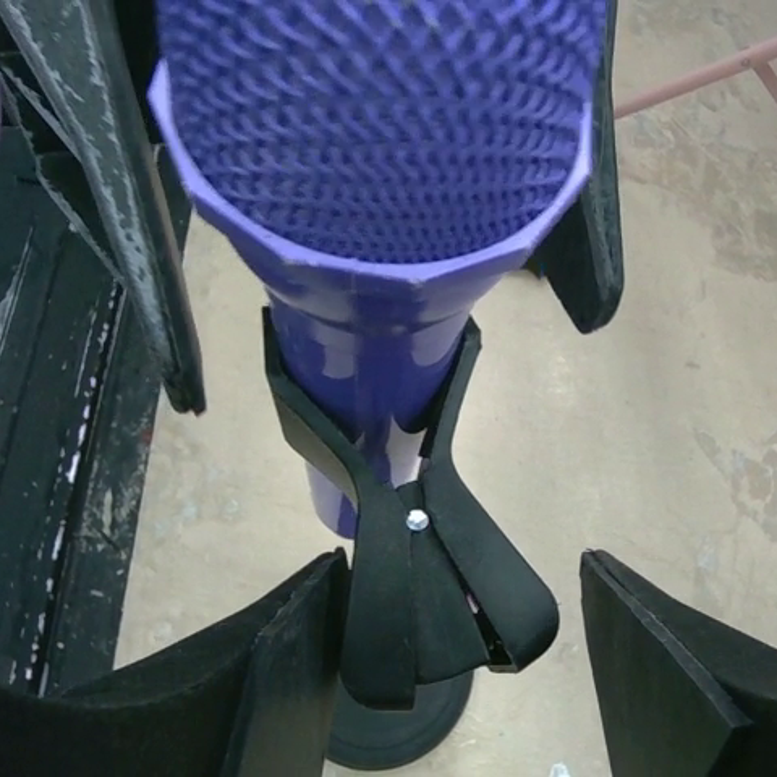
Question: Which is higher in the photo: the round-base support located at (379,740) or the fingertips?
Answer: the fingertips

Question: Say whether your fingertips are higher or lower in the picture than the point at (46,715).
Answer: higher

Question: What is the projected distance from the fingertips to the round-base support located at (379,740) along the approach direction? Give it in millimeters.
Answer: 72

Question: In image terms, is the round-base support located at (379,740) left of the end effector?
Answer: yes

